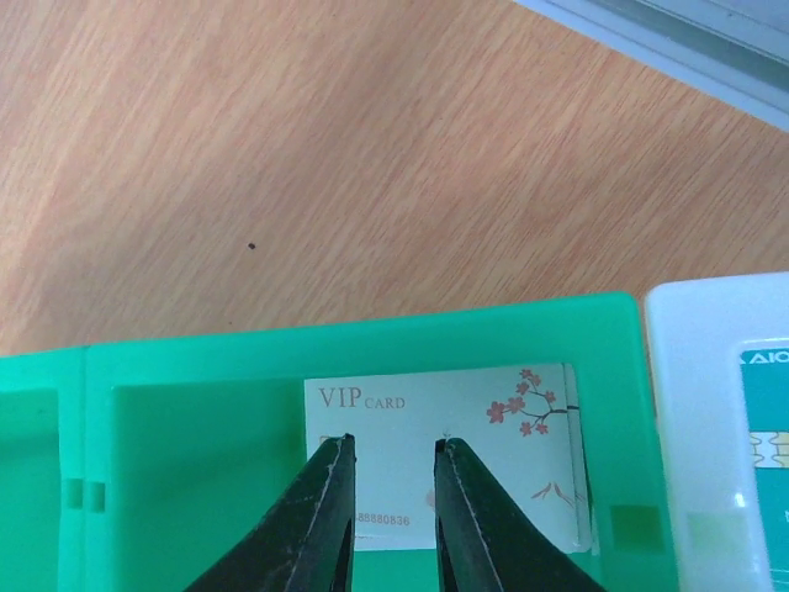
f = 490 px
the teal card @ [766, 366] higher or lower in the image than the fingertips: higher
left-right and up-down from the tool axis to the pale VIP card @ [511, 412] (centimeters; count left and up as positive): [-3.4, -2.0]
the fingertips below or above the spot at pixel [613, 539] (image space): above
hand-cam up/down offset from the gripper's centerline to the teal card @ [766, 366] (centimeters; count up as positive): 0.6
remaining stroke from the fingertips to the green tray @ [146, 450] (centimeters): 1.5
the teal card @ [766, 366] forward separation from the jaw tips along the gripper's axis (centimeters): 2.5
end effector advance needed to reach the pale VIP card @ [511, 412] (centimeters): 4.0
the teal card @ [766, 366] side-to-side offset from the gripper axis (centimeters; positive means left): -8.9
